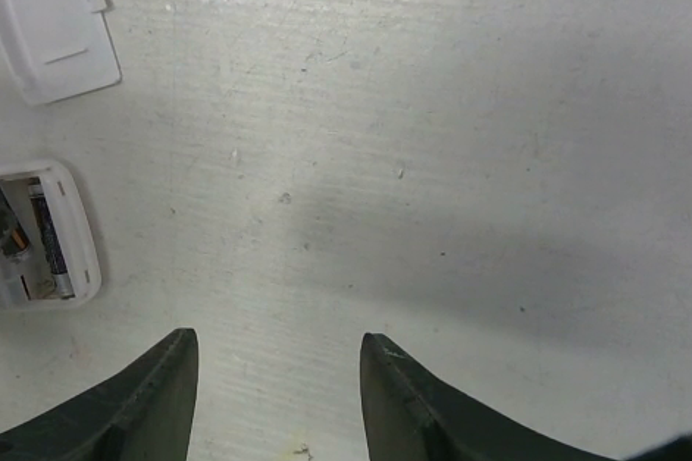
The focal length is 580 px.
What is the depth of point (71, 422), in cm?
8.5
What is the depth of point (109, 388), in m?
0.102
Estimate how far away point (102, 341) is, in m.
0.232
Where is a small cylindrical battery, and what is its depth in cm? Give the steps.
Position in the image: (37, 197)
Edges: (32, 179), (67, 299)
Size in pixels = √((67 - 32)² + (299 - 179)²) = 125 px
Actual size ≈ 4.5 cm
Depth = focal length × actual size / size in pixels = 580 × 4.5 / 125 = 20.9 cm
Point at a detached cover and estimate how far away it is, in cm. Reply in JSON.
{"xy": [44, 3], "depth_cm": 18.8}
